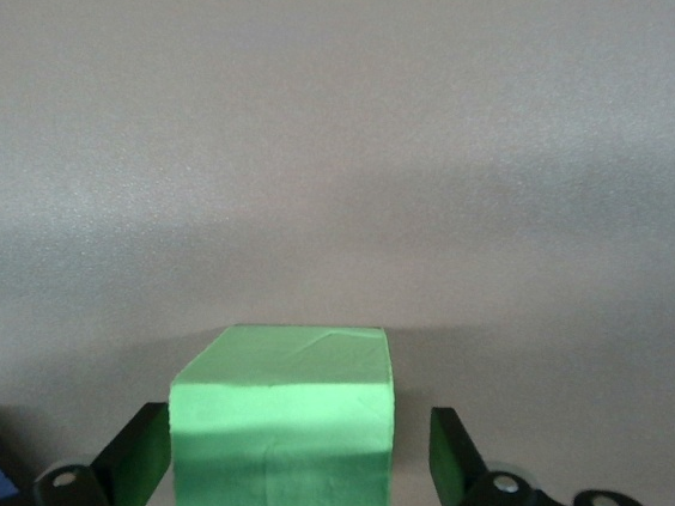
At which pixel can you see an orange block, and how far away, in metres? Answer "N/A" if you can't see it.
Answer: N/A
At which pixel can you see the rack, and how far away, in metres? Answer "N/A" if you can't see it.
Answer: N/A
